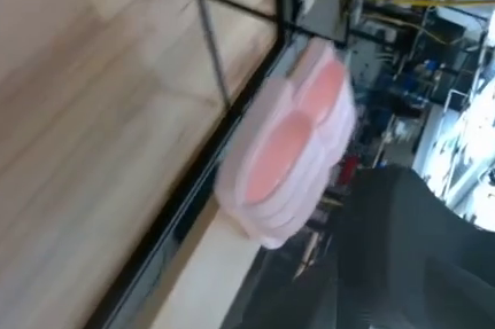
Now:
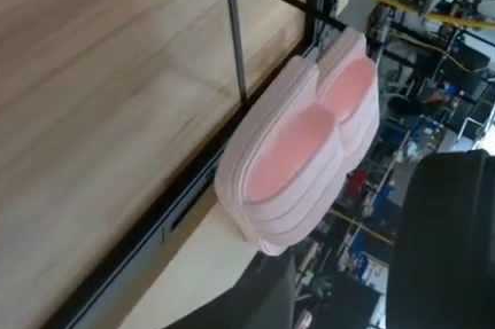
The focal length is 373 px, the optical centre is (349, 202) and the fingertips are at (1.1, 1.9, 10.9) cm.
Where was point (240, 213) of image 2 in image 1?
[241, 215]
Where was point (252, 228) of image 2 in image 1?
[253, 226]
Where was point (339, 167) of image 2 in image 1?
[323, 163]
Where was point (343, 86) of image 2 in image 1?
[317, 92]
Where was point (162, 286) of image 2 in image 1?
[182, 288]
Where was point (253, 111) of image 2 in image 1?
[242, 126]
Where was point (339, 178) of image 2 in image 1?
[324, 172]
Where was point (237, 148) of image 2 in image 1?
[233, 160]
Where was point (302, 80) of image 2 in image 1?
[280, 96]
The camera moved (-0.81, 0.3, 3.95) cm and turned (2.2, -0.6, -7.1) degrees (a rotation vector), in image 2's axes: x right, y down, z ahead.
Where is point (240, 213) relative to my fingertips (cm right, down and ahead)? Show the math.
In image 1: (241, 215)
Lens distortion: small
Corrected for the turn = (241, 215) rotated by (-2.2, 0.6, 7.1) degrees = (243, 216)
Shift in x = 243 − 240 = 3 px, too small to triangulate
Estimated depth ≈ 25.7 cm
Right of the camera = (x − centre x) × depth ÷ focal length = (240 − 349) × 25.7 ÷ 373 = -7.5 cm
Down from the camera = (y − centre y) × depth ÷ focal length = (213 − 202) × 25.7 ÷ 373 = 0.8 cm
Offset = (right, down, depth) − fingertips = (-7.5, 0.8, 25.7) − (1.1, 1.9, 10.9) = (-8.6, -1.1, 14.8) cm
Between the fingers? no
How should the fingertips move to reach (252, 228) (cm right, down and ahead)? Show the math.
In image 1: (253, 226)
Lens distortion: small
Corrected for the turn = (253, 226) rotated by (-2.2, 0.6, 7.1) degrees = (254, 228)
Shift in x = 254 − 252 = 2 px, too small to triangulate
Estimated depth ≈ 28.6 cm
Right of the camera = (x − centre x) × depth ÷ focal length = (252 − 349) × 28.6 ÷ 373 = -7.4 cm
Down from the camera = (y − centre y) × depth ÷ focal length = (228 − 202) × 28.6 ÷ 373 = 2.0 cm
Offset = (right, down, depth) − fingertips = (-7.4, 2.0, 28.6) − (1.1, 1.9, 10.9) = (-8.5, 0.1, 17.7) cm
Between the fingers? no
